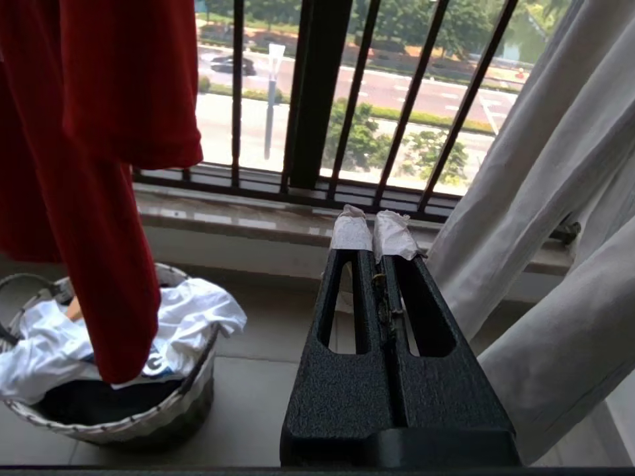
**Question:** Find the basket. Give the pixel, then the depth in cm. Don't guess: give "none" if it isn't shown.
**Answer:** (173,403), 72.1 cm

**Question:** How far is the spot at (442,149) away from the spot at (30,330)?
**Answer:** 94.1 cm.

